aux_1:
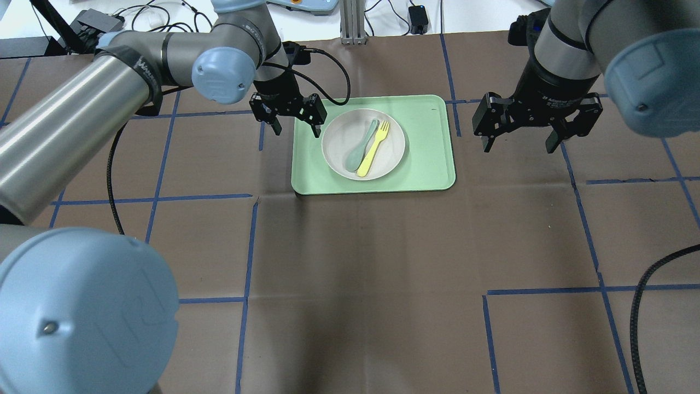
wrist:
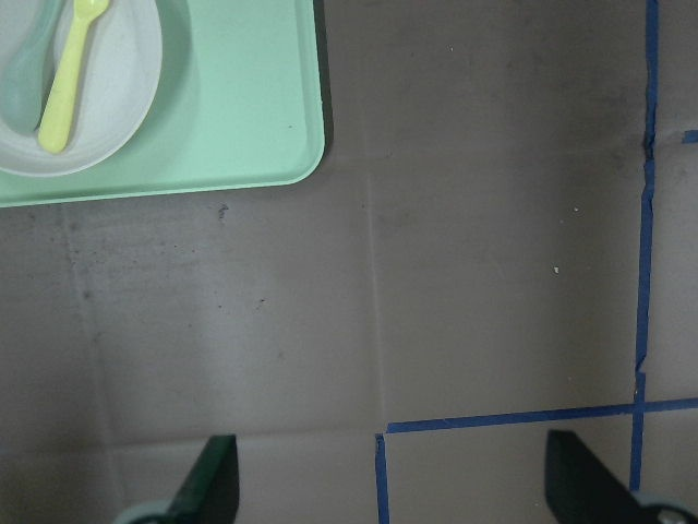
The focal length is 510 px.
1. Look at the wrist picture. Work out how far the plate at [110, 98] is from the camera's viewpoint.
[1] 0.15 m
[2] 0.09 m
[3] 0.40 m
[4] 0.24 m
[3] 0.40 m
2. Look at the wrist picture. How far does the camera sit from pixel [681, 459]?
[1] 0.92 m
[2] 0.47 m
[2] 0.47 m
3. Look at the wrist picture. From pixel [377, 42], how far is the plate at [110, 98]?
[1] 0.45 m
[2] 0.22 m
[2] 0.22 m
